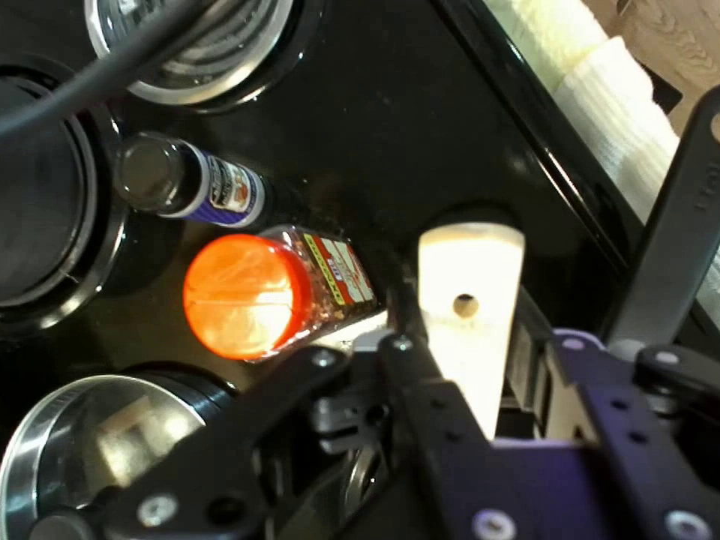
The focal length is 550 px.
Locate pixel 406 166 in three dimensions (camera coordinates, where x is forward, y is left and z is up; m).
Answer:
(0.382, -0.032, 0.072)

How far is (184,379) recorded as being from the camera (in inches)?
16.74

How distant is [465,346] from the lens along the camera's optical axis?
156mm

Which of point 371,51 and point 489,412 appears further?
point 371,51

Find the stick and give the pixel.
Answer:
[470, 285]

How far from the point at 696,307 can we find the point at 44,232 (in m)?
0.44

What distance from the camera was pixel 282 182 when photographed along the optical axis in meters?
0.41

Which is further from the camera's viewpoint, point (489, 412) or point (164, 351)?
point (164, 351)

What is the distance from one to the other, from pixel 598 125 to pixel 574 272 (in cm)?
13.2

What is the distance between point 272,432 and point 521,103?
319 mm

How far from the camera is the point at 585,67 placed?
0.41 metres

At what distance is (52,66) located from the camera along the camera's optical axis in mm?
445

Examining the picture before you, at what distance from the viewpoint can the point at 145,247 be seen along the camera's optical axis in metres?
0.44

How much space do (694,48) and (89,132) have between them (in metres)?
1.24

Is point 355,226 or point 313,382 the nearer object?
point 313,382

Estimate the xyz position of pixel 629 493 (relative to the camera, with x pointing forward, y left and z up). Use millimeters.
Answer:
(78, -38, -32)

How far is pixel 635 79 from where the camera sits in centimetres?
40.1

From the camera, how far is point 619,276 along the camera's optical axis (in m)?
0.35
